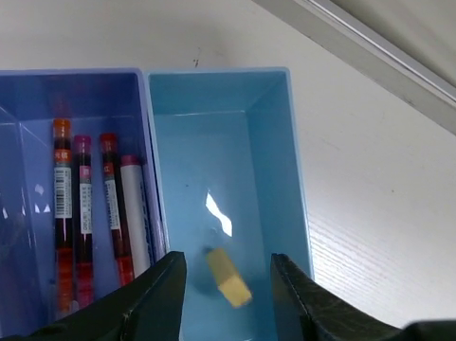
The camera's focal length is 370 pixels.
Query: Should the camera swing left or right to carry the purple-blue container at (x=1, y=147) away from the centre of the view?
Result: right
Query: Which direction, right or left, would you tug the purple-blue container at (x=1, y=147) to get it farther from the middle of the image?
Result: left
